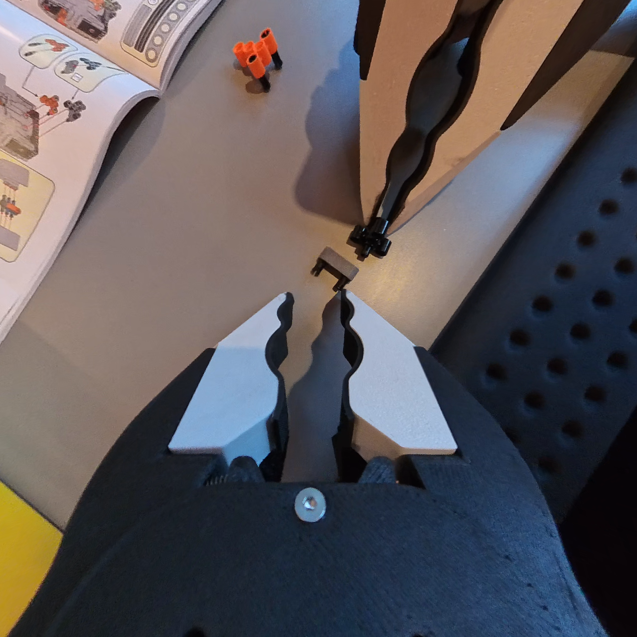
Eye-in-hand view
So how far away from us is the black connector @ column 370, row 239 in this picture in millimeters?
151
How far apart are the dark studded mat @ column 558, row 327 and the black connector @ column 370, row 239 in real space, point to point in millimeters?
107
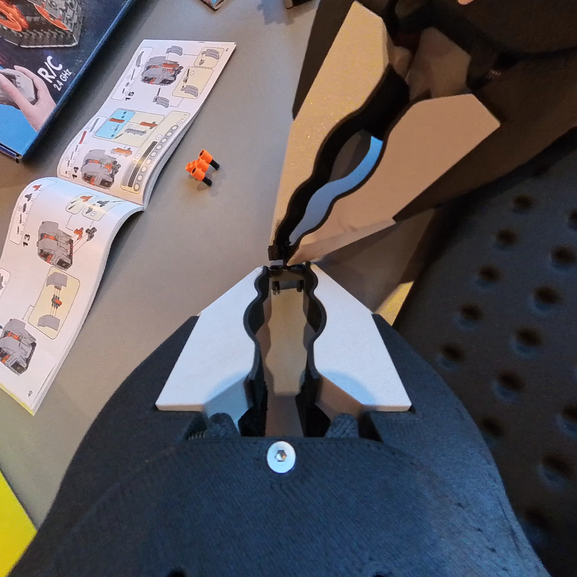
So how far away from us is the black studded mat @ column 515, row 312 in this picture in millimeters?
112
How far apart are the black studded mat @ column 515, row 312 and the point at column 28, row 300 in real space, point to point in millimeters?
348
